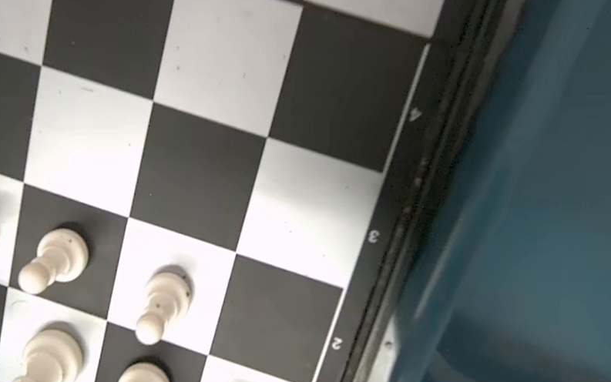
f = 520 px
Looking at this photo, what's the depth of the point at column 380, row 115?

Its depth is about 15.1 cm.

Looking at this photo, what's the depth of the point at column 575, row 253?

Its depth is about 17.7 cm.

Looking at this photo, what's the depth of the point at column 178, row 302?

Its depth is about 15.7 cm.

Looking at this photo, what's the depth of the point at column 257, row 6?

Its depth is about 14.4 cm.

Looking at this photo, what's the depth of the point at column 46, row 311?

Its depth is about 16.6 cm.

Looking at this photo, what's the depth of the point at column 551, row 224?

Its depth is about 17.5 cm.

